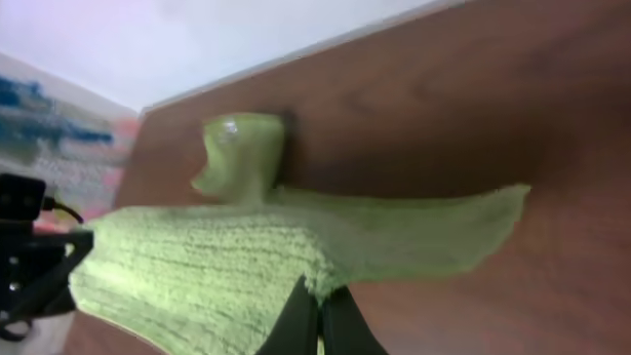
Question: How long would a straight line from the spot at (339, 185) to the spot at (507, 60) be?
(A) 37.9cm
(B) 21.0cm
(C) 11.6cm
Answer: B

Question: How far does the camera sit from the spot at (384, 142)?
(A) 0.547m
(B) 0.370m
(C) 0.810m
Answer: B

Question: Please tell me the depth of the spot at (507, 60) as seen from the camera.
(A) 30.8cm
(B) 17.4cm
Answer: A

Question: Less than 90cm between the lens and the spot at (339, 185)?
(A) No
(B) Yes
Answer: B

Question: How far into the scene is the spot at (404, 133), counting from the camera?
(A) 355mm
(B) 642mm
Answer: A

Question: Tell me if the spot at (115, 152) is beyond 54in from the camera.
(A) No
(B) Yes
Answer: A

